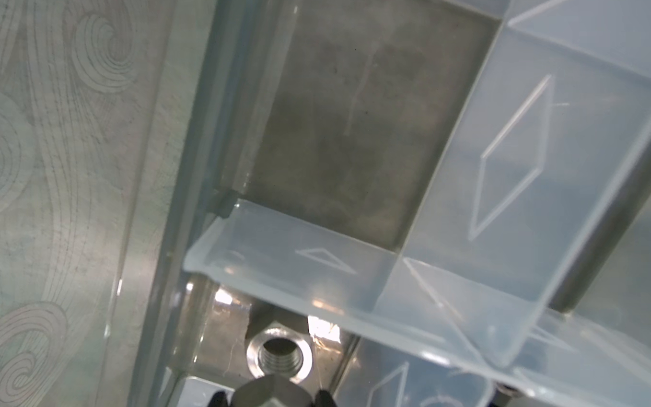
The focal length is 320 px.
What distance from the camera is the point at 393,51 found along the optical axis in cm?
10.6

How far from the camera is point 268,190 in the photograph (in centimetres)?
11.0

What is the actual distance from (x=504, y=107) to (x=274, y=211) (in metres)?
0.08

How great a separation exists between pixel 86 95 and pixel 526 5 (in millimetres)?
137

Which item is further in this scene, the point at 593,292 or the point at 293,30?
the point at 593,292

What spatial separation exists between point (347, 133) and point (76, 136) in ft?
0.30

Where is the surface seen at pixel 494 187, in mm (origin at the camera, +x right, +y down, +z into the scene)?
(54, -5, 120)

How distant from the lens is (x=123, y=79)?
98 millimetres

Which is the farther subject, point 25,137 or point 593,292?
point 593,292

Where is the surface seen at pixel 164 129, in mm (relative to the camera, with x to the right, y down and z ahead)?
(-55, -24, 103)

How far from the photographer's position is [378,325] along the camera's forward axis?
6.4 centimetres

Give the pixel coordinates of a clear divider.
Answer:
(460, 162)

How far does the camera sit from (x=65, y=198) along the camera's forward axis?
0.340 feet

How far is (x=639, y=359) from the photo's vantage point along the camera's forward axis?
0.11 m

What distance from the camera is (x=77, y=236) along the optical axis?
0.11 metres

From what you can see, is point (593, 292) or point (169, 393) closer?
point (169, 393)

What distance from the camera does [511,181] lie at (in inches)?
4.74
